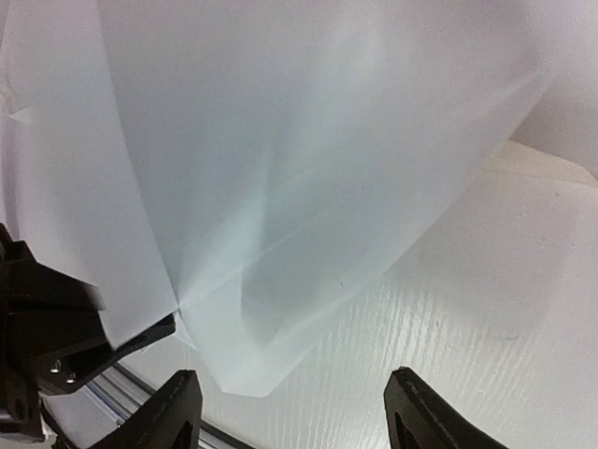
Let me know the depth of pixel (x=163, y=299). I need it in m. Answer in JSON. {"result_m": 0.211}
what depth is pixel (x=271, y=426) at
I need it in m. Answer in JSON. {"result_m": 0.193}
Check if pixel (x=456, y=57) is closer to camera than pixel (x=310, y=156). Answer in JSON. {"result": true}
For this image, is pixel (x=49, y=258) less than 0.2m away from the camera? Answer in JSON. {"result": false}
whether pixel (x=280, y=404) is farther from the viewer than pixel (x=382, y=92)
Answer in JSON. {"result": true}
